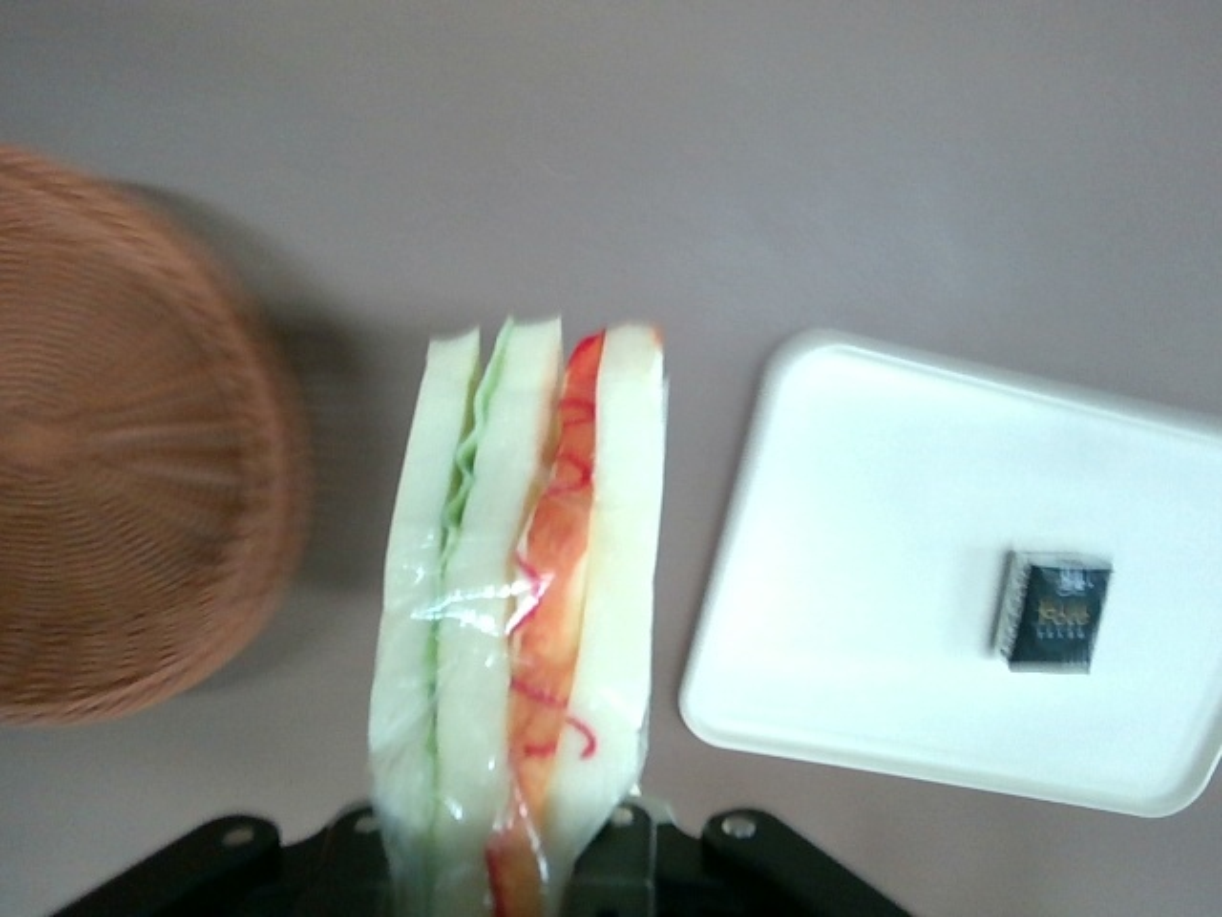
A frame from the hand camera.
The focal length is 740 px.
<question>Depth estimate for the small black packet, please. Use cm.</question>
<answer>46.2</answer>
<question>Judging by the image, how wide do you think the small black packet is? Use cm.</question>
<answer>6.3</answer>
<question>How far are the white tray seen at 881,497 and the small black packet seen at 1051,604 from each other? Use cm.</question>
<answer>13.4</answer>
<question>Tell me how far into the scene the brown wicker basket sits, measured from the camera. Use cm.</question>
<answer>40.7</answer>
